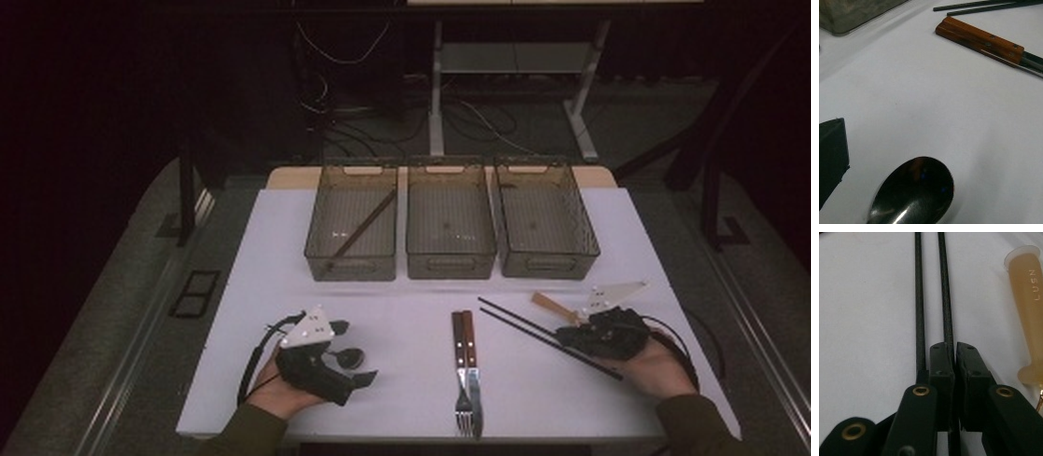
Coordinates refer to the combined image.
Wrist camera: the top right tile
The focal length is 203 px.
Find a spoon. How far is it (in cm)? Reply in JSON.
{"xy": [910, 191], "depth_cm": 11.1}
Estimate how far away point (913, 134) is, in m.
0.150
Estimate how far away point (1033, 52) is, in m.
0.235
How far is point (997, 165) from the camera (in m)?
0.141
